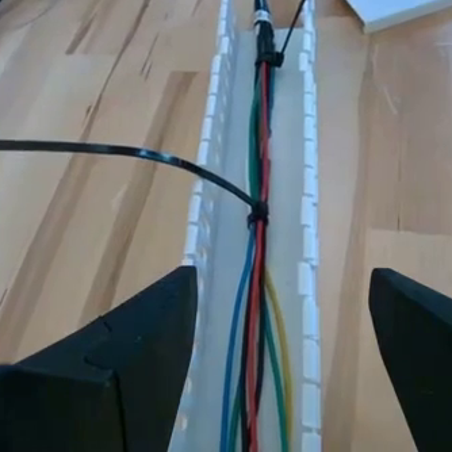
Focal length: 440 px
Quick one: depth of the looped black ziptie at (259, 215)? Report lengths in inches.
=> 9.0 inches.
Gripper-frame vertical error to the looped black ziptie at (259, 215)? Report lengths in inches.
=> 0.9 inches down.
